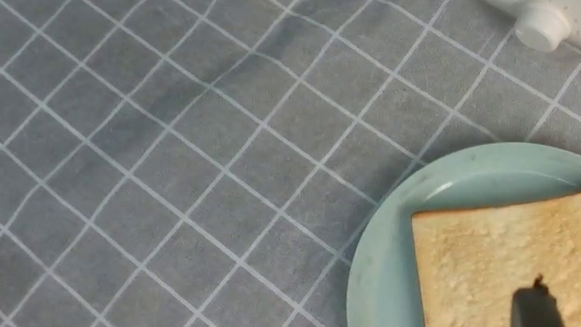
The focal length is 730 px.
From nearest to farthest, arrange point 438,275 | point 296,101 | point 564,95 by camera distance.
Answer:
point 438,275
point 564,95
point 296,101

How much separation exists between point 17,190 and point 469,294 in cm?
31.8

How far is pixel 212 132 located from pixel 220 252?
8.4 cm

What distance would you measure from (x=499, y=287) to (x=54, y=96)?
1.127 feet

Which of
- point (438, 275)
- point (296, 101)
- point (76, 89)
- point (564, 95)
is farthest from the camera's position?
point (76, 89)

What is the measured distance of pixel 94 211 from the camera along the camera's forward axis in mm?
500

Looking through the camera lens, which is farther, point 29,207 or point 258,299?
point 29,207

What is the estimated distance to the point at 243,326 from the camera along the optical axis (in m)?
0.445

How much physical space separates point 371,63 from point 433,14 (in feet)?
0.177

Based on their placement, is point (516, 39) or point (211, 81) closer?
point (516, 39)

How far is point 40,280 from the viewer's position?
1.617ft

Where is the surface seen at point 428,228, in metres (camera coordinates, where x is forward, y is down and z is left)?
(0.405, 0.037, -0.078)

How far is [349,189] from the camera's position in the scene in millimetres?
460

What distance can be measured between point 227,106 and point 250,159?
1.66 inches

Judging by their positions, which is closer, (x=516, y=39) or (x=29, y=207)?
(x=516, y=39)

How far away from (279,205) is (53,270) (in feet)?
0.505

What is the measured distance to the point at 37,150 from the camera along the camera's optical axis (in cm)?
53.1

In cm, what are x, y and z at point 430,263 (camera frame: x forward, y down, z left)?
(39.7, 5.5, -7.8)

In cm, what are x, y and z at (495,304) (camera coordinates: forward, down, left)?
(38.3, 7.6, -11.0)

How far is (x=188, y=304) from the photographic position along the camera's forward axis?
0.460 metres

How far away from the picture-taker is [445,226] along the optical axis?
403mm

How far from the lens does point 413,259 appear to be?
0.425 metres

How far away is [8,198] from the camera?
1.713 ft
